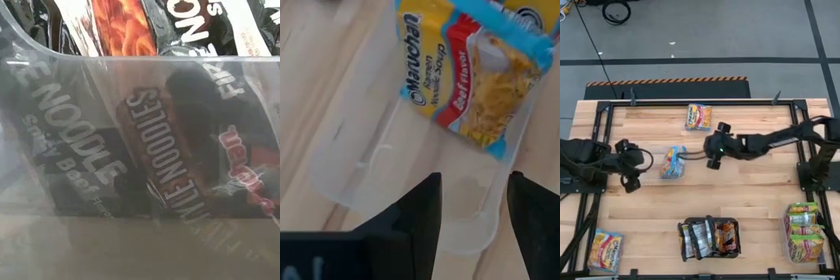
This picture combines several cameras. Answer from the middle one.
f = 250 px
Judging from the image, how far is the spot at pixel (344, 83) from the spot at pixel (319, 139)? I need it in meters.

0.068 meters

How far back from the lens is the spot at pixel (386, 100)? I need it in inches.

11.1 inches

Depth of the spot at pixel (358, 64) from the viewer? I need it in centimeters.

29.7 centimeters

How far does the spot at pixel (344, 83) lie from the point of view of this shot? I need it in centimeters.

29.4 centimeters

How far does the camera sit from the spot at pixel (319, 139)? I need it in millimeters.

283 millimeters

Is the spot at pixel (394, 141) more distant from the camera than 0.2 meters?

yes

